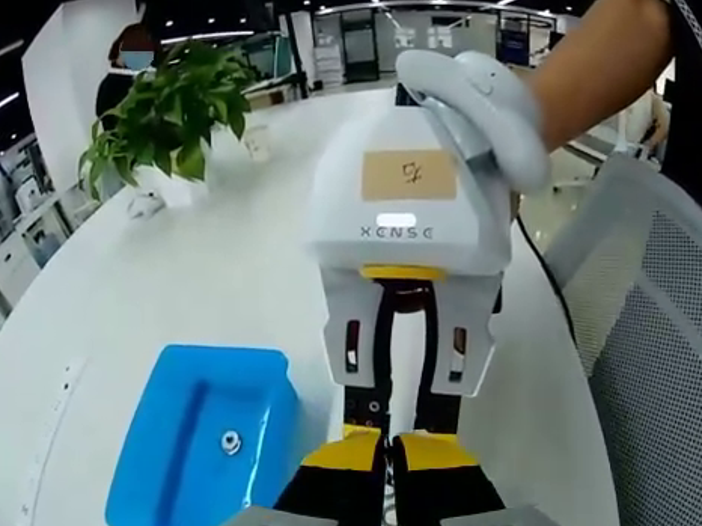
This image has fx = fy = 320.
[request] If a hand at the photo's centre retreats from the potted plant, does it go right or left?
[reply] right
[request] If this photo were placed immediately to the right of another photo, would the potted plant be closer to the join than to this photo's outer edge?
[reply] yes
